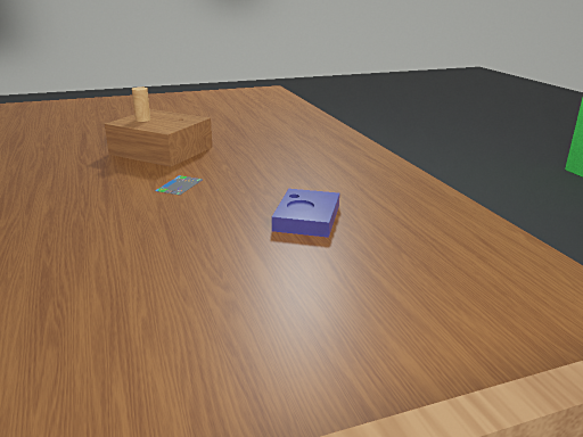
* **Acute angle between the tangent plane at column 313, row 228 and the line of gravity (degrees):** 0°
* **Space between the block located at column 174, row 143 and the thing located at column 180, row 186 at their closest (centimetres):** 6.1 cm
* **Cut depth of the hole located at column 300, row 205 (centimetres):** 0.4 cm
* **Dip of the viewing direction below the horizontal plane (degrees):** 25°
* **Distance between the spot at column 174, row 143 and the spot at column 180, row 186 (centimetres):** 13.7 cm
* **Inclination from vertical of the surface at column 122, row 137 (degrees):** 0°
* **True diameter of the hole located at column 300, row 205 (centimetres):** 4.6 cm
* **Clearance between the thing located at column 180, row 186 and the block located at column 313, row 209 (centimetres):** 19.5 cm
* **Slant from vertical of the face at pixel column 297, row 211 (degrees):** 84°
